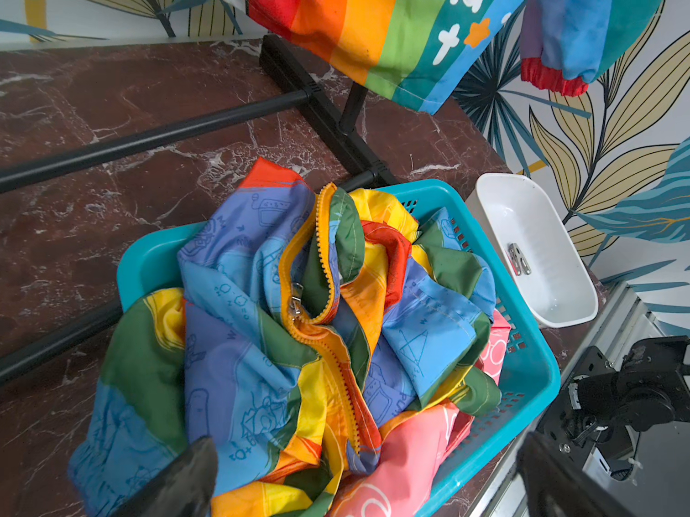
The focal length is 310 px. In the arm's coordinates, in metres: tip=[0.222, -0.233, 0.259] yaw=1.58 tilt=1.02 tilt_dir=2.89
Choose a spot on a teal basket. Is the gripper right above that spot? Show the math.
Teal basket: at (148, 270)
Spot straight below the gripper: (290, 449)
Gap right in the picture: about -0.115 m
Gap up in the picture: about 0.111 m
Picture right, in the arm's axes = (cos(yaw), sin(yaw)) = (cos(1.58), sin(1.58)) = (-0.009, 1.000)
Picture up, in the arm's axes = (-sin(yaw), cos(yaw)) = (-1.000, -0.009)
Move = gap right * picture right + gap up * picture up = -0.115 * (-0.009, 1.000) + 0.111 * (-1.000, -0.009) = (-0.110, -0.116) m
Target = tip + move = (0.222, -0.233) + (-0.110, -0.116) = (0.112, -0.349) m
Distance to move = sqrt((-0.110)^2 + (-0.116)^2) = 0.160 m
Lined up (within 0.02 m)? 0.160 >= 0.02, so no
